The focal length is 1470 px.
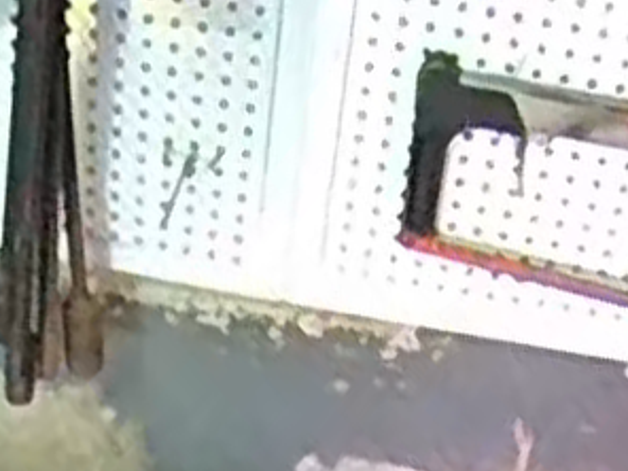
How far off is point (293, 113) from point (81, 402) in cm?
33.2

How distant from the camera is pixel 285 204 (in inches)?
36.51

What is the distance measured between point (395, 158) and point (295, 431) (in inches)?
12.09

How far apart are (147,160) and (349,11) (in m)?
0.17

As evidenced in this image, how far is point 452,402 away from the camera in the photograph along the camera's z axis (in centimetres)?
106.5

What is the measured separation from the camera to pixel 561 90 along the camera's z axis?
2.770 ft

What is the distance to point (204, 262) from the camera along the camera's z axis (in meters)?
0.97

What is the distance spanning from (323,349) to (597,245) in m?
0.24

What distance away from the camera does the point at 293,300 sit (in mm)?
984

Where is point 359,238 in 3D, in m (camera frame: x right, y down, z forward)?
(0.029, 0.002, 0.931)

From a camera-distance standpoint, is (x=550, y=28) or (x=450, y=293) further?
(x=450, y=293)

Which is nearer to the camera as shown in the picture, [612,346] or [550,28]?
[550,28]

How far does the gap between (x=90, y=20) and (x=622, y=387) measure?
1.463 feet

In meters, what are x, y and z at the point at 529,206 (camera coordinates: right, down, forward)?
(0.131, -0.017, 0.892)

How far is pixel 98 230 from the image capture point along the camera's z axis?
95.5 cm

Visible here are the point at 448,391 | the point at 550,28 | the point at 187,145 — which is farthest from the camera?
the point at 448,391

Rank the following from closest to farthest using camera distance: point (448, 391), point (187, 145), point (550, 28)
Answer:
point (550, 28)
point (187, 145)
point (448, 391)

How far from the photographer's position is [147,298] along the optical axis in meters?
1.05

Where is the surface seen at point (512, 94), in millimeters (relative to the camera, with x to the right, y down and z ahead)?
(114, -81, 840)

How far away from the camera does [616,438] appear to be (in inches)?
41.61

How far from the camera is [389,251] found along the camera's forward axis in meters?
0.93

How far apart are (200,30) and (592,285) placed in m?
0.29
